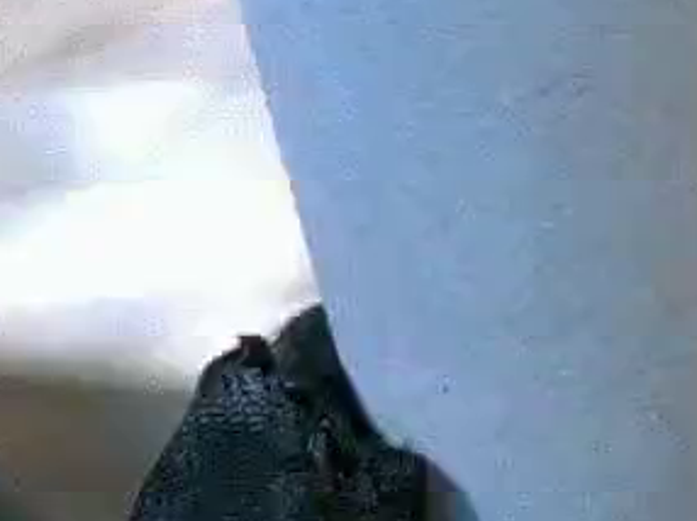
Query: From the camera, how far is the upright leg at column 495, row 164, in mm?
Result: 65
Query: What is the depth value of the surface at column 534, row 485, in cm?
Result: 7.7
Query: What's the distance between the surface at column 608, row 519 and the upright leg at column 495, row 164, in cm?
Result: 3.4
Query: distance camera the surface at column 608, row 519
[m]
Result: 0.078
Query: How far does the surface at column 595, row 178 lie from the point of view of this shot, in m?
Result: 0.064
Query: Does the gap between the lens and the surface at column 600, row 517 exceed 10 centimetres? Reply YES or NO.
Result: NO.
